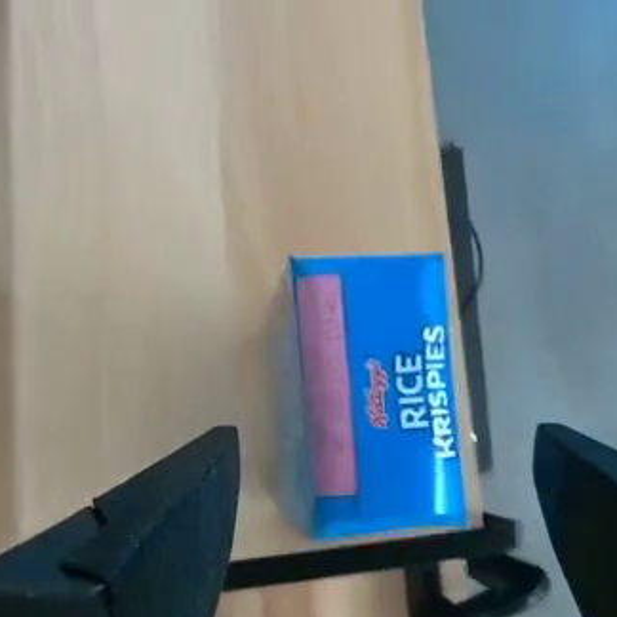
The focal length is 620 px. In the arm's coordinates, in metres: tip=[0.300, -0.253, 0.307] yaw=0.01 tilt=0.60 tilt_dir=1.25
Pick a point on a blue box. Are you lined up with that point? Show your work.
Blue box: at (372, 467)
Spot straight below the gripper: (344, 455)
Offset right in the picture ≈ 0.007 m
Offset up in the picture ≈ -0.002 m
Picture right, in the arm's axes = (cos(yaw), sin(yaw)) = (cos(0.01), sin(0.01)) = (1.000, 0.010)
Picture up, in the arm's axes = (-sin(yaw), cos(yaw)) = (-0.010, 1.000)
Move = offset right * picture right + offset up * picture up = 0.007 * (1.000, 0.010) + (-0.002) * (-0.010, 1.000) = (0.007, -0.002) m
Target = tip + move = (0.300, -0.253) + (0.007, -0.002) = (0.307, -0.255) m
Distance to move = sqrt(0.007^2 + (-0.002)^2) = 0.007 m
Lined up (within 0.02 m)? 0.007 < 0.02, so yes
